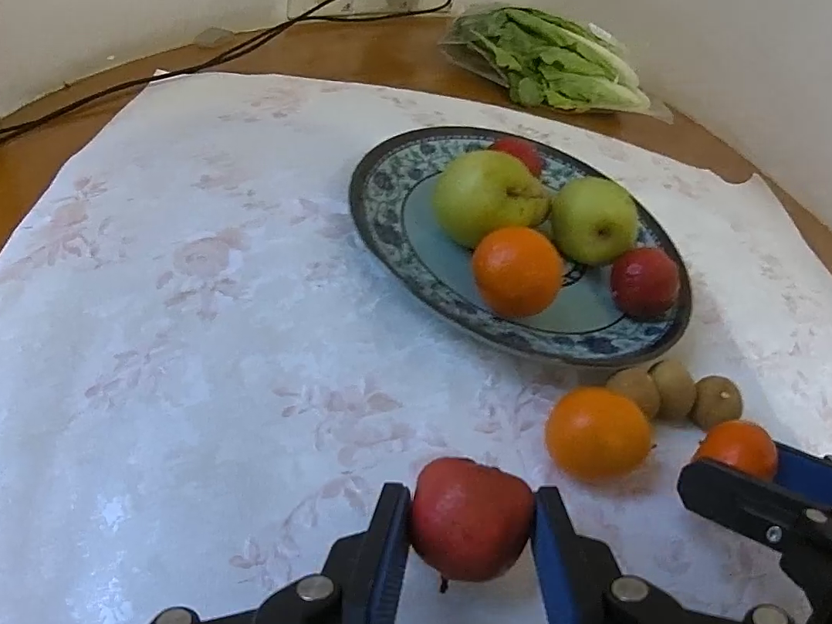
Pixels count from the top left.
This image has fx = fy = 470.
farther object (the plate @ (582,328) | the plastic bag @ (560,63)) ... the plastic bag
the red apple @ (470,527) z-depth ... 4.0 inches
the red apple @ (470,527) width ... 1.1 inches
